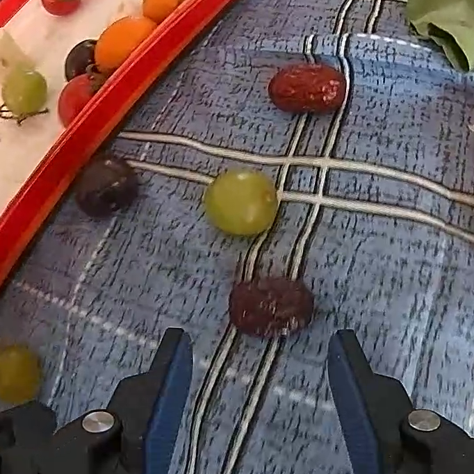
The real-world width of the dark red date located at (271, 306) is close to 2.0cm.
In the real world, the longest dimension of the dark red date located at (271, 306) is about 2.8cm.
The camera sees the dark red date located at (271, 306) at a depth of 13.4cm.
